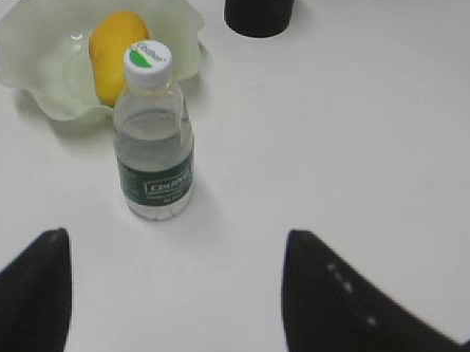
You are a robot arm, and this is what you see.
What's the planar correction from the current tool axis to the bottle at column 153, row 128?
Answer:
left: 1.1 centimetres, down: 5.1 centimetres
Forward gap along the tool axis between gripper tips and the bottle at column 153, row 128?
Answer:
23.2 centimetres
